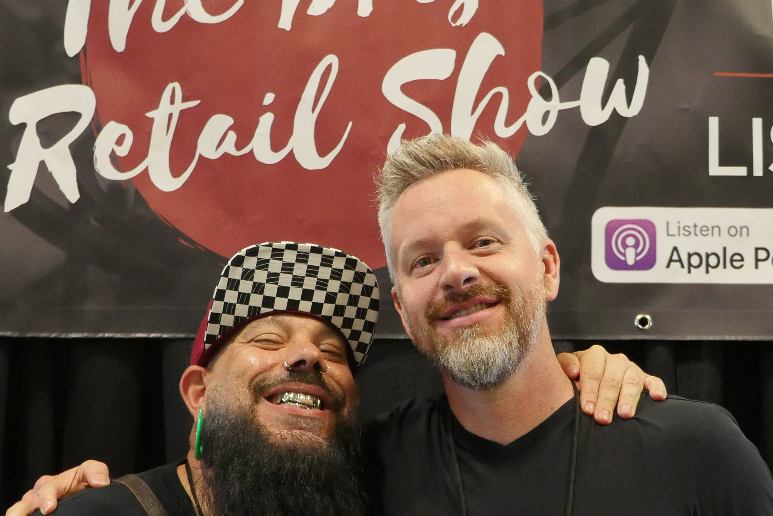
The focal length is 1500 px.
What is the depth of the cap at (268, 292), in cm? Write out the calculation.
Edge pixels: (208, 305), (379, 306)
True size ≈ 18.2 cm
Size in pixels = sqrt((379 - 208)^2 + (306 - 305)^2) = 171 px
Depth = focal length * true size / size in pixels = 1500 * 18.2 / 171 = 159.6 cm
